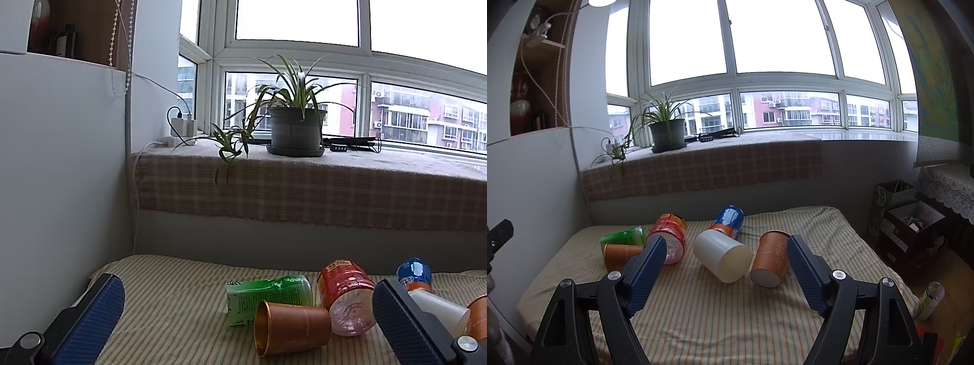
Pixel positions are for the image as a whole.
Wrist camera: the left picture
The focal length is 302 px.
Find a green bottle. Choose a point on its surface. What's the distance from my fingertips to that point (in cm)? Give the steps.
Where the fingertips would meet: at (245, 272), depth ≈ 13.1 cm
Green bottle: at (269, 292), depth ≈ 38.5 cm
Ahead = object depth - fingertip depth = 38.5 - 13.1 = 25.4 cm
Right of the fingertips ≈ 3.1 cm
Down from the fingertips ≈ 9.5 cm
Distance = √(ahead² + right² + down²) = √(25.4² + 3.1² + 9.5²) = 27.3 cm
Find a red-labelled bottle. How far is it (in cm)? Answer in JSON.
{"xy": [344, 294], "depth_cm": 34.6}
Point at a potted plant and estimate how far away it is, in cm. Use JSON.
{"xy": [293, 124], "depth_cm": 68.7}
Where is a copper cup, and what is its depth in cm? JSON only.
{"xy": [289, 327], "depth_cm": 31.5}
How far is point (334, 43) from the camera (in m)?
1.20
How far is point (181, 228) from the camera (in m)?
0.67
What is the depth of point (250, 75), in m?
1.30
